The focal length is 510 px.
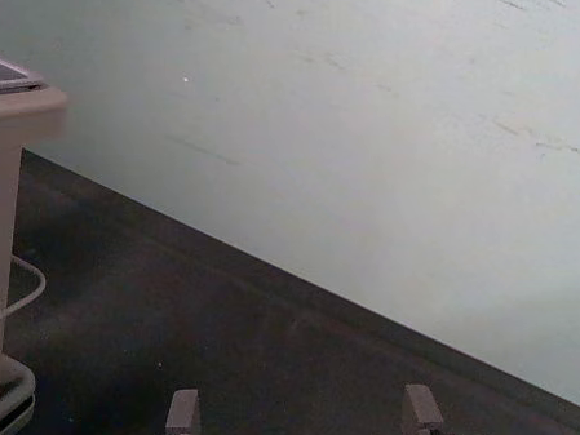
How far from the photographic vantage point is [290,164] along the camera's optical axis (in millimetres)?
726

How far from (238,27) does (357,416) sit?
512mm

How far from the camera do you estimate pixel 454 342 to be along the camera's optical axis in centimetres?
75.8

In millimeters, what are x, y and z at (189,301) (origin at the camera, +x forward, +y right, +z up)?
(409, -82, -68)

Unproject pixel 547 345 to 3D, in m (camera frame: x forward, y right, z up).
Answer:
(0.718, 0.356, -0.177)

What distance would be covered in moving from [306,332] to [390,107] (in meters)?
0.354

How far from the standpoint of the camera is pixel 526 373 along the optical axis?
74.0cm

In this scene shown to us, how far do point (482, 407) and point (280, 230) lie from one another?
1.324 ft

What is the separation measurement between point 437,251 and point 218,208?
326 millimetres

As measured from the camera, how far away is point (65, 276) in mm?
391

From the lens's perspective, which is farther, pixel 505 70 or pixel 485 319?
pixel 485 319

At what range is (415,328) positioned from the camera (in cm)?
76.8

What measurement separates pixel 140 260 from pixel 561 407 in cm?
39.6

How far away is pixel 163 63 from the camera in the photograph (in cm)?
72.0

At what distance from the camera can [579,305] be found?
686 mm

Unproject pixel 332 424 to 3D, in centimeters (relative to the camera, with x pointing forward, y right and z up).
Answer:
(37.1, 3.1, -15.0)

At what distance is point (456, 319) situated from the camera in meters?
0.741

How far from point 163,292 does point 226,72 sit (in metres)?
0.393

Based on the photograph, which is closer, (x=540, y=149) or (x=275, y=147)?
(x=540, y=149)

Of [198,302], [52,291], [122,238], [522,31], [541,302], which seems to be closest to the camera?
[52,291]

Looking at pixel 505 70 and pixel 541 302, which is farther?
pixel 541 302

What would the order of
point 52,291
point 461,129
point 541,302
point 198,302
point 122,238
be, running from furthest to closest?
point 541,302 > point 461,129 > point 122,238 > point 198,302 > point 52,291

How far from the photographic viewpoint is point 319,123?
693 mm
